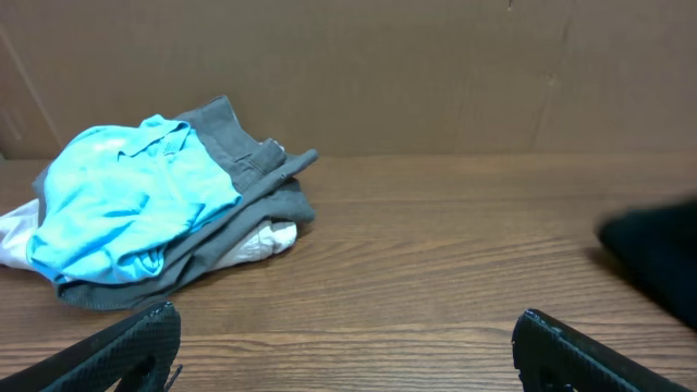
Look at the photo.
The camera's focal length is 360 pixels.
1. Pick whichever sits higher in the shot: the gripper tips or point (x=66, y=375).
In the shot, the gripper tips appear higher than point (x=66, y=375).
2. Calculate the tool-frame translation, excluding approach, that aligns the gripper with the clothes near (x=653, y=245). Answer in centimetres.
In the gripper frame, pointing the fingers straight at the clothes near (x=653, y=245) calls for a shift of 29.5 cm to the right and 11.9 cm down.
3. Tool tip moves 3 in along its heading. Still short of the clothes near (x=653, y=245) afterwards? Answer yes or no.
yes
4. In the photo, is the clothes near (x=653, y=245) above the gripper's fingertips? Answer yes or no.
Yes.
